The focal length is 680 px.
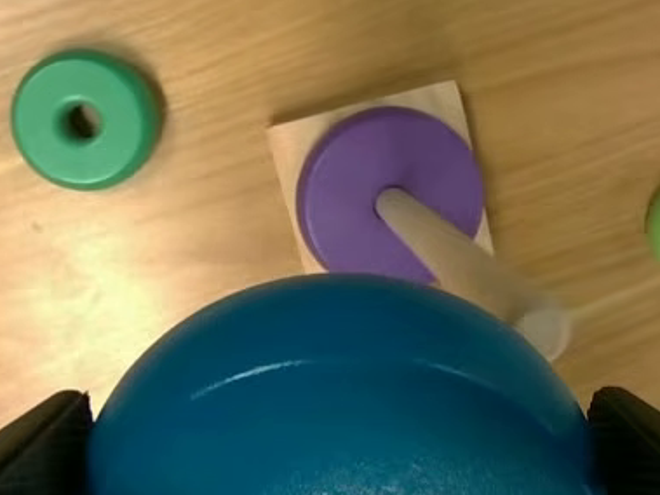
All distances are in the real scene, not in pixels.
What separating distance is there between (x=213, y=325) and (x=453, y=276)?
9.7 cm

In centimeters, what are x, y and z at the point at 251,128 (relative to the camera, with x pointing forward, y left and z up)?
(30.0, 3.5, 5.3)

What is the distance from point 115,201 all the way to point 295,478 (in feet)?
0.808

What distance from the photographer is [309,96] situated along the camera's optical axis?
29.9 centimetres

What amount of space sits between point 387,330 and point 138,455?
32mm

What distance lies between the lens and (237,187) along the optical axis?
306mm

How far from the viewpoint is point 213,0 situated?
0.285 m

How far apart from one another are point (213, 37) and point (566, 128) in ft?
0.547

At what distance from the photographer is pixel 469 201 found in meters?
0.282

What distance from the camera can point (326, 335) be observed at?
79mm

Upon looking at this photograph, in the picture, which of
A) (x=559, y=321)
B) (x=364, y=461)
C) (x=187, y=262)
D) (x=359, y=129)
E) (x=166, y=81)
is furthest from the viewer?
(x=187, y=262)

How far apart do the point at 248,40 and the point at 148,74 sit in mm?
45

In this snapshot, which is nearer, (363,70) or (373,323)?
(373,323)

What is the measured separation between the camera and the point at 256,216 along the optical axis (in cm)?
31.0

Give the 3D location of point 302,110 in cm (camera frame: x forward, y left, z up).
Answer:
(30.0, 1.2, 6.1)

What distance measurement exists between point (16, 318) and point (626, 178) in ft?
0.955

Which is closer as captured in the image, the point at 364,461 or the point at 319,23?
the point at 364,461

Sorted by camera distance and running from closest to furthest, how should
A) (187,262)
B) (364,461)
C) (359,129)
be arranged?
(364,461) < (359,129) < (187,262)

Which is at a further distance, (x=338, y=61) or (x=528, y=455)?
(x=338, y=61)

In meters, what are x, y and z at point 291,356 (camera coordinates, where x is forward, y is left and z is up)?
(0.077, 0.004, -0.012)

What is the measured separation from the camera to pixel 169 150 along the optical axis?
0.298 m

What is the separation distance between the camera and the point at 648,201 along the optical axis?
328 millimetres

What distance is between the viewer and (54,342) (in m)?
0.314
